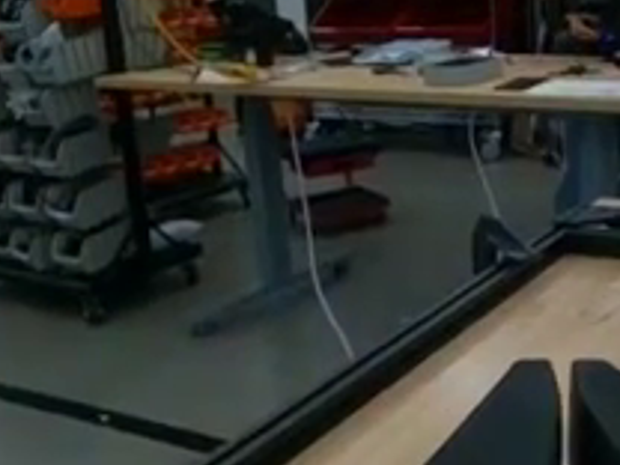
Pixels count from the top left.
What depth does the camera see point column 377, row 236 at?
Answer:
approx. 429.5 cm
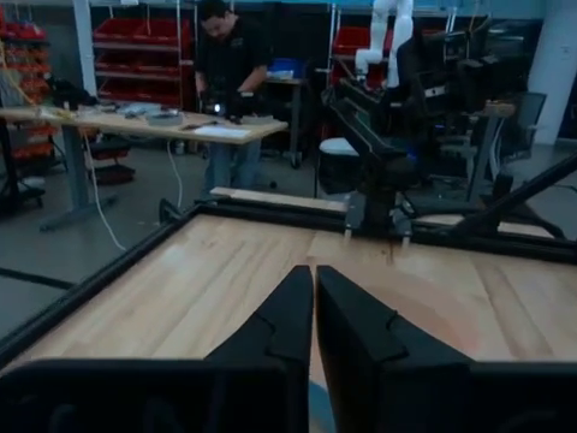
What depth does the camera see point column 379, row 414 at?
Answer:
approx. 6.0 cm
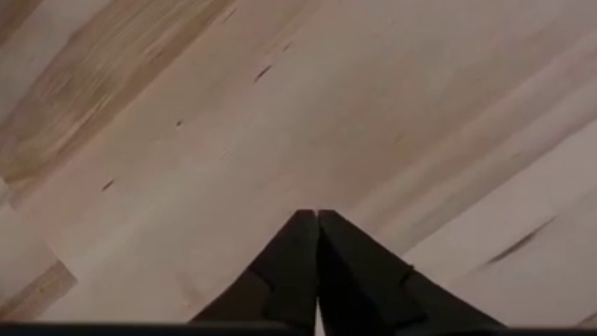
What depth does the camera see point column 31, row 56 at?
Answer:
approx. 18.4 cm
